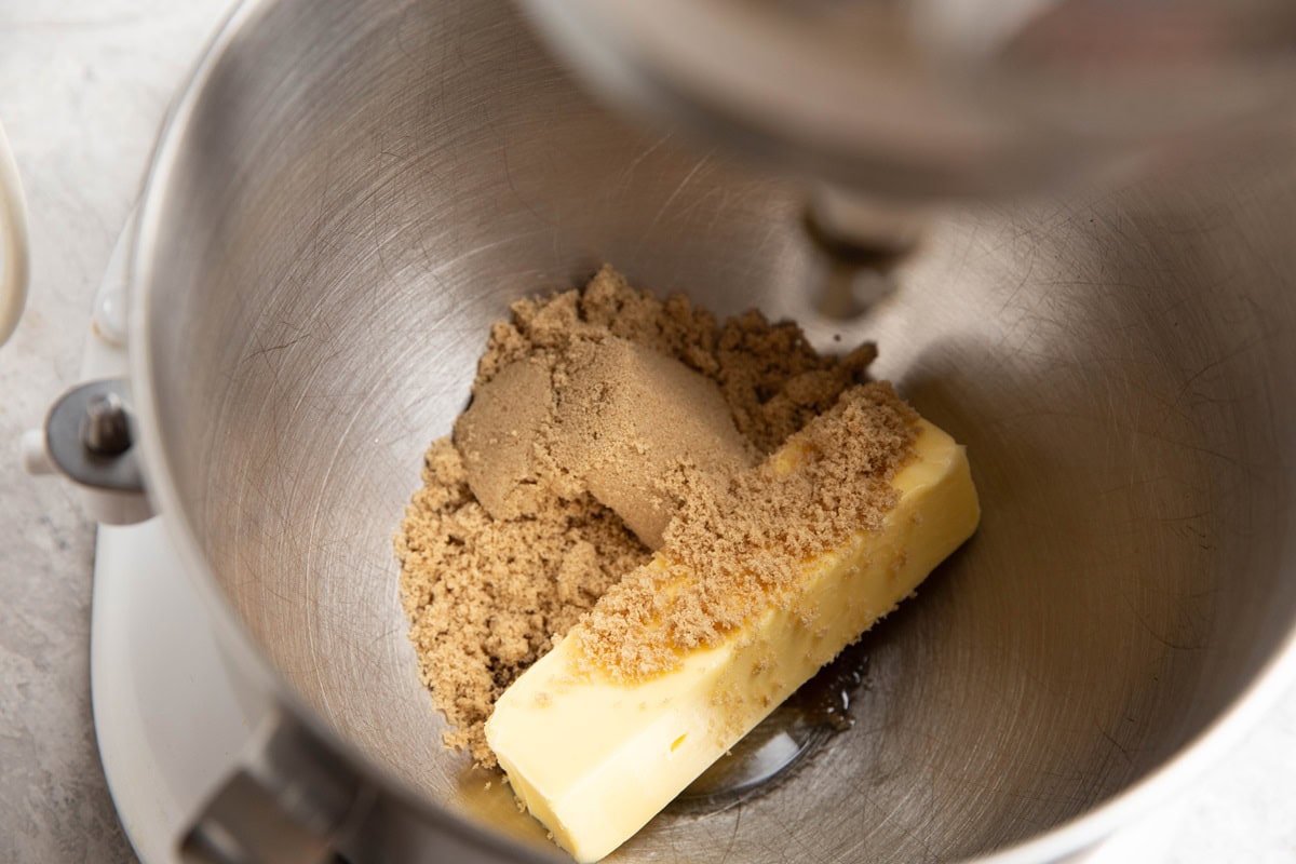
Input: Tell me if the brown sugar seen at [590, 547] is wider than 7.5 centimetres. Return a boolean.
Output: True
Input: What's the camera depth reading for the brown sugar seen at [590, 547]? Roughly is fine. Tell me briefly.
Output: It's roughly 36 centimetres from the lens.
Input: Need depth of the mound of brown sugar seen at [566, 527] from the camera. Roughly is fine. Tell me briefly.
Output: Somewhere near 36 centimetres.
